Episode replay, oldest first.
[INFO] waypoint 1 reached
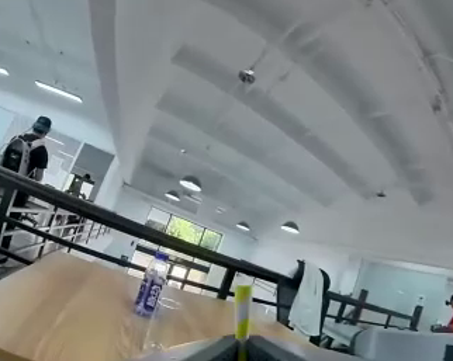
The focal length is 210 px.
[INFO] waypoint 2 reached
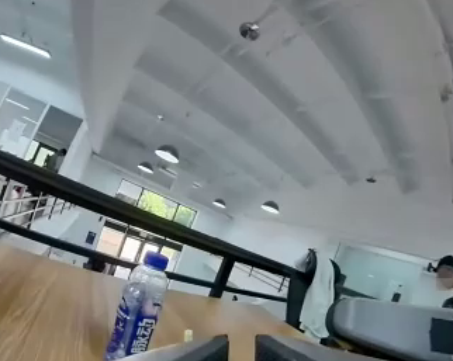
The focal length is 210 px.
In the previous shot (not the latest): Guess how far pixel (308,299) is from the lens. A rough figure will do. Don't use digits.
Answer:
One hundred sixteen centimetres
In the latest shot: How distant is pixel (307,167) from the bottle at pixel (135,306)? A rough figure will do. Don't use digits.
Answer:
Five hundred seventy-five centimetres
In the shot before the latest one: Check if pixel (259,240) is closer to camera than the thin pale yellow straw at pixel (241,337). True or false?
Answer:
False
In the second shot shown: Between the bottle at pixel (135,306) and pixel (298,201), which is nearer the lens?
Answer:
The bottle at pixel (135,306)
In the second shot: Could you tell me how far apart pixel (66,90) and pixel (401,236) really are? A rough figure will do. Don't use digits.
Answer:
Eight hundred thirty centimetres
